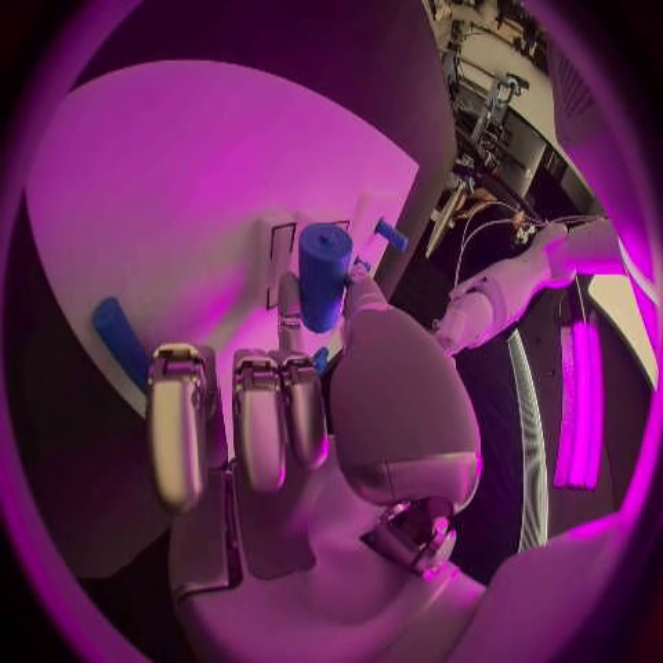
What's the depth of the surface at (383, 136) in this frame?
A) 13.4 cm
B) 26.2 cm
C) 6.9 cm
A
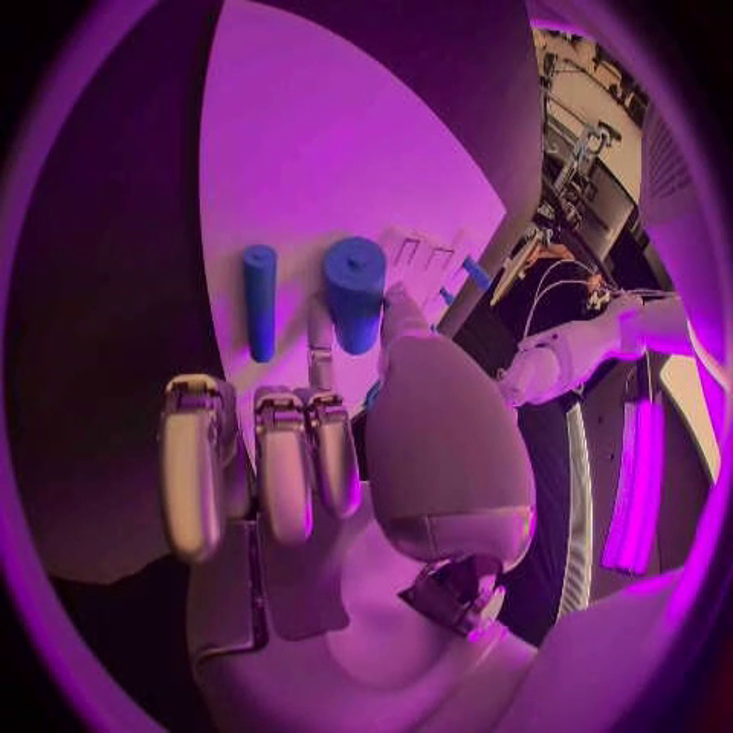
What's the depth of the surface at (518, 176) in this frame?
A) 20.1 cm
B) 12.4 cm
A
